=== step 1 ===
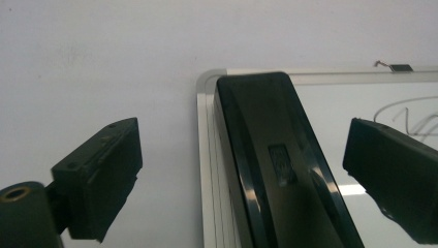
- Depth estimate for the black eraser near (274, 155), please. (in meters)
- Around 0.115 meters.
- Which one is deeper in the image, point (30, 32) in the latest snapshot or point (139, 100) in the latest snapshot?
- Point (30, 32) in the latest snapshot, by depth.
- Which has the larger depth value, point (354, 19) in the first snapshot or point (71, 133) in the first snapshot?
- Looks like point (354, 19) in the first snapshot.
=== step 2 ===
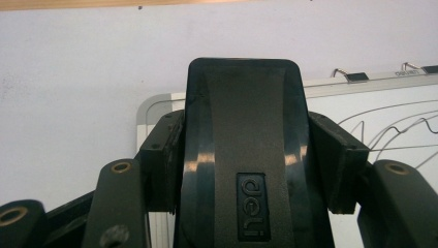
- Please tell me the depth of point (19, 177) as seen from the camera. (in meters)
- It's about 0.143 meters away.
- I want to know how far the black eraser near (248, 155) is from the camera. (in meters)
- Estimated at 0.074 meters.
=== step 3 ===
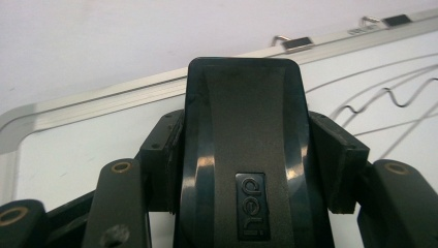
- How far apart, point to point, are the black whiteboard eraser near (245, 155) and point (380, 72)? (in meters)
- Close to 0.112 meters.
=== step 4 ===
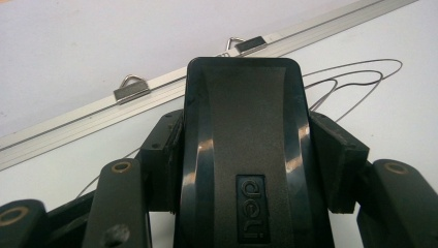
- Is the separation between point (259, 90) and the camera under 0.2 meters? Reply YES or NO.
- YES
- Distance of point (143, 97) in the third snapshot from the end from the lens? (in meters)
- Looks like 0.180 meters.
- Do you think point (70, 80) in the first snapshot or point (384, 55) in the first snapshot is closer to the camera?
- Point (70, 80) in the first snapshot is closer.
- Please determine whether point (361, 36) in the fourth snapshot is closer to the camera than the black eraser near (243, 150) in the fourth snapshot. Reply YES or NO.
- NO
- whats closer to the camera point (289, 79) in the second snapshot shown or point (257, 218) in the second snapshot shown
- Closer: point (257, 218) in the second snapshot shown
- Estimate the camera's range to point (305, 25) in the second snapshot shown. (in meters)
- That's 0.239 meters.
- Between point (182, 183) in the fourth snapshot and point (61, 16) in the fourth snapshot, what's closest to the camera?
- Pretty sure it's point (182, 183) in the fourth snapshot.
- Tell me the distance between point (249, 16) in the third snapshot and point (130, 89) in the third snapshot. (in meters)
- roughly 0.105 meters
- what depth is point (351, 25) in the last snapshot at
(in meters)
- Approximately 0.148 meters.
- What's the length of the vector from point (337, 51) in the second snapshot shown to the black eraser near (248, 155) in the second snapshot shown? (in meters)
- My estimate is 0.198 meters.
